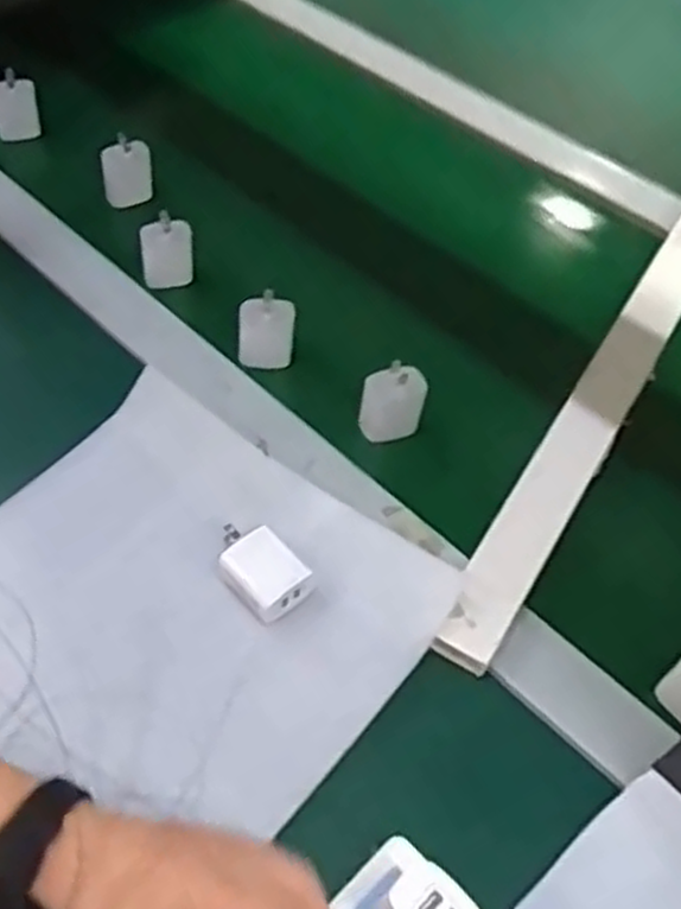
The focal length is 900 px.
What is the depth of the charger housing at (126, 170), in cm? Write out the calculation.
Opposite edges: (120, 132), (129, 208)
Physical size ≈ 7.0 cm
Size in the image = √((129 − 120)² + (208 − 132)²) = 77 px
Depth = focal length × physical size / size in the image = 900 × 7.0 / 77 = 81.8 cm
